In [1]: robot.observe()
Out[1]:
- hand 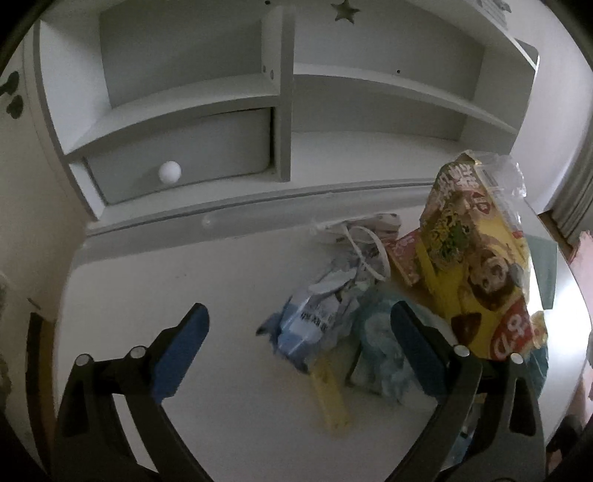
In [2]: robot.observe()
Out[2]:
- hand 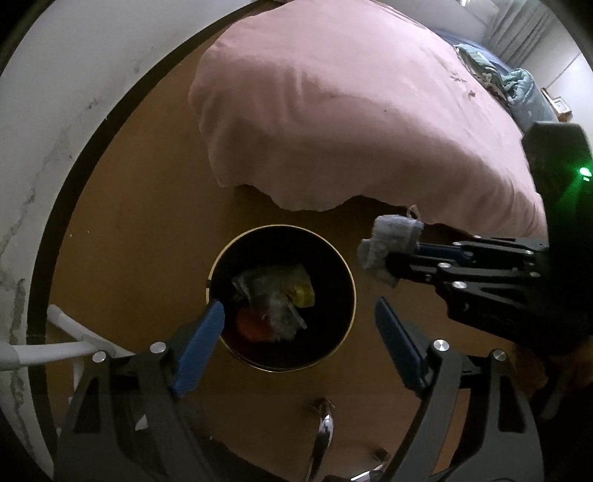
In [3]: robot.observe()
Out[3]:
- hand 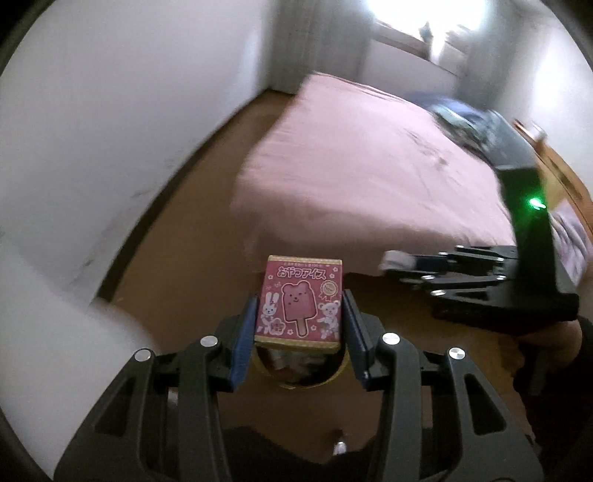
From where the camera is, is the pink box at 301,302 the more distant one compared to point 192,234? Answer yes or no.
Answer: No.
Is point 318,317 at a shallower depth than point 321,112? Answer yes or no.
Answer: Yes.
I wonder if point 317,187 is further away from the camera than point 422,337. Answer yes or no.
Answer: No.
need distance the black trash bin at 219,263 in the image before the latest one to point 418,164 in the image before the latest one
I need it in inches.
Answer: Somewhere around 13.8 in.
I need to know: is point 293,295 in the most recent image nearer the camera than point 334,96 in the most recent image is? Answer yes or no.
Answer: Yes.
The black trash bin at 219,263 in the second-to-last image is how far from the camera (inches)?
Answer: It's roughly 13.1 in from the lens.
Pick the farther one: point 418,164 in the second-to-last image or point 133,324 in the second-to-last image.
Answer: Probably point 133,324 in the second-to-last image.
